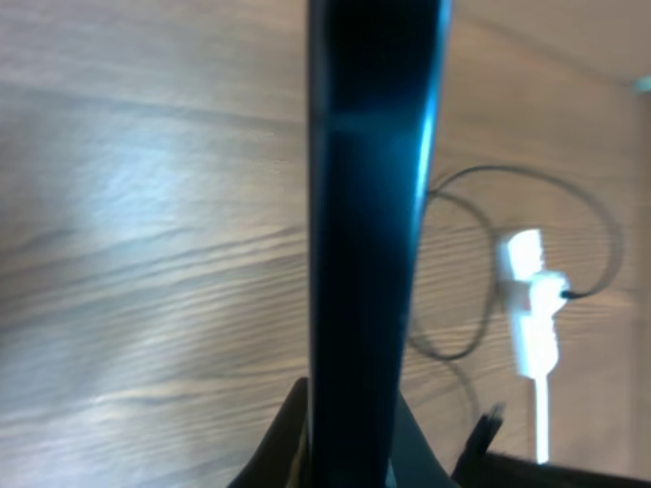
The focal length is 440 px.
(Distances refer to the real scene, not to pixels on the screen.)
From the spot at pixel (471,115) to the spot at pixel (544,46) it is 0.205 m.
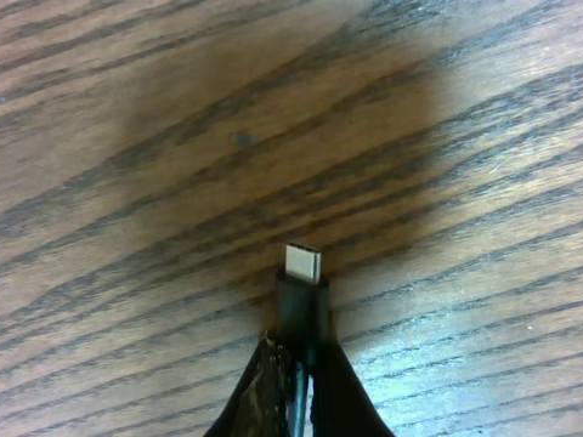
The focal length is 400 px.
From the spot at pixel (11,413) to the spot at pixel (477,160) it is 0.140 m.
